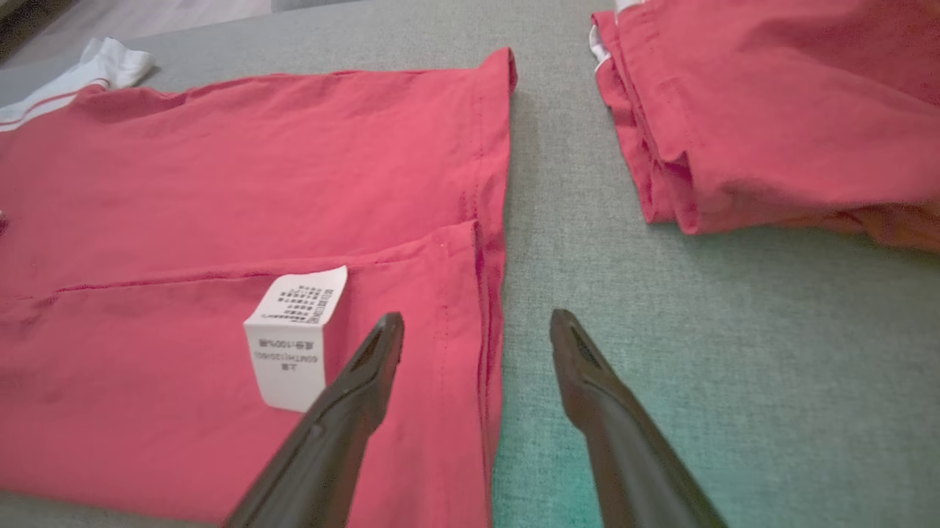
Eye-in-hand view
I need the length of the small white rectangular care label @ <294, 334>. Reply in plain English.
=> Taking its longest dimension, the small white rectangular care label @ <294, 334> measures about 1.9 inches.
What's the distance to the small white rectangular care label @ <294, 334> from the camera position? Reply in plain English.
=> From the lens, the small white rectangular care label @ <294, 334> is about 4.5 inches away.
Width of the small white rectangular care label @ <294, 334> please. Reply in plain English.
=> The width of the small white rectangular care label @ <294, 334> is 1.0 inches.
